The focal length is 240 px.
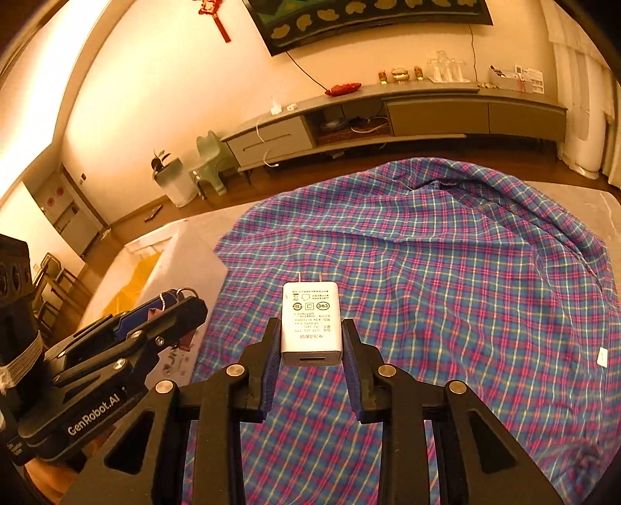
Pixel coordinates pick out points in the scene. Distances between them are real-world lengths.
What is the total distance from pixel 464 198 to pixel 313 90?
1.51m

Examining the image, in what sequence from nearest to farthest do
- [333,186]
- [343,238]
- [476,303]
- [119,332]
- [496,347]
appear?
1. [119,332]
2. [496,347]
3. [476,303]
4. [343,238]
5. [333,186]

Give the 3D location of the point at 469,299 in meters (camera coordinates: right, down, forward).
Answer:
(0.168, 0.038, 0.211)

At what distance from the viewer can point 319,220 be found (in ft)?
1.28

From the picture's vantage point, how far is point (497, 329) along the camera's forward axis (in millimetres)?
177

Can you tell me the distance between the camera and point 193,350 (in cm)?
28.5

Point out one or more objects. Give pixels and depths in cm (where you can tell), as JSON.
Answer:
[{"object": "box", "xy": [186, 264], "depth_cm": 29.7}, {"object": "small white tag", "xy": [602, 356]}, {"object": "white USB wall charger", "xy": [311, 323], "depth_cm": 11.4}]

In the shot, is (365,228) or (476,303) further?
(365,228)

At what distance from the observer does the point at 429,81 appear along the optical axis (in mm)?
959

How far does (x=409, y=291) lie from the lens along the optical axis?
22.8 cm

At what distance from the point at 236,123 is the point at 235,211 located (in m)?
1.57

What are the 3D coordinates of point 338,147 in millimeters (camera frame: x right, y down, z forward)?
(165, -697, 1303)

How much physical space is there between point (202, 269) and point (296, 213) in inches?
7.39

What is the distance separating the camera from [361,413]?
0.215 ft

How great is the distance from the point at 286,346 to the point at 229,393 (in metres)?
0.04

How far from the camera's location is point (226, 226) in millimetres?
503

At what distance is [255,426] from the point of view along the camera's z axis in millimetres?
205

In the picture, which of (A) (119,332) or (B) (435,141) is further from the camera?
(B) (435,141)
